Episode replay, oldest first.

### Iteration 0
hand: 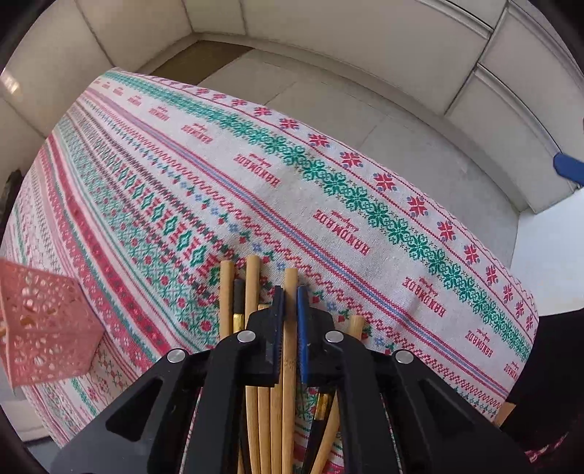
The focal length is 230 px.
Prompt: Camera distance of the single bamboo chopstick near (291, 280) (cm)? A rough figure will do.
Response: 13 centimeters.

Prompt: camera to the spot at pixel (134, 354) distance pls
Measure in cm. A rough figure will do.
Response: It's about 12 centimeters away.

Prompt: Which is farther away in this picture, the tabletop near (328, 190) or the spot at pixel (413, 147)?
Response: It's the spot at pixel (413, 147).


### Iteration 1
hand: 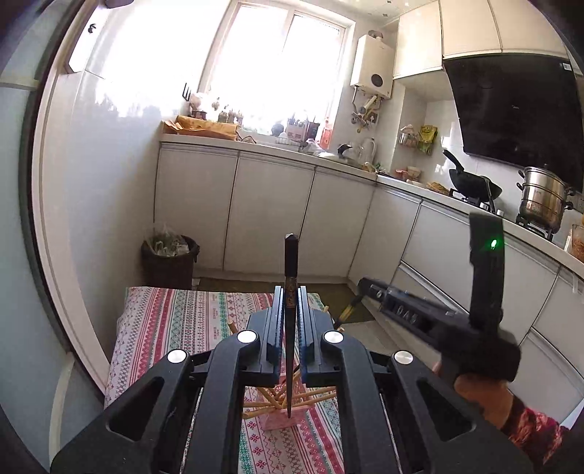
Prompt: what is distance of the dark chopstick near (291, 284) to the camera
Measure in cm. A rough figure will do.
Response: The depth is 11 centimeters.

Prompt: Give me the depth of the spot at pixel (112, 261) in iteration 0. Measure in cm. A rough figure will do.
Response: The camera is 14 centimeters from the spot at pixel (112, 261) in iteration 0.

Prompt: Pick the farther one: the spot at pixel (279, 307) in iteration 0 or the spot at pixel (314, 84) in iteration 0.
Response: the spot at pixel (314, 84) in iteration 0

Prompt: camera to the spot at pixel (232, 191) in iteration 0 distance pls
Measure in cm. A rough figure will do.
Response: The depth is 15 centimeters.

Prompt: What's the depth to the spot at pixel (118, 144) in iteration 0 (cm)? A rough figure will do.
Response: Roughly 17 centimeters from the viewpoint.

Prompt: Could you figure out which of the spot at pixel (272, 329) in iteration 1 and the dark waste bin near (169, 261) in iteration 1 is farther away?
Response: I'd go with the dark waste bin near (169, 261) in iteration 1.

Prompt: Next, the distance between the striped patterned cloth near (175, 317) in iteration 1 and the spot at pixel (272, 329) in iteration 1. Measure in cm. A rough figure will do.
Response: 53 centimeters

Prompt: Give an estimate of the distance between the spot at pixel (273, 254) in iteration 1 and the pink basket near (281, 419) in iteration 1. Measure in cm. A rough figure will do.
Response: Around 101 centimeters, point to point.

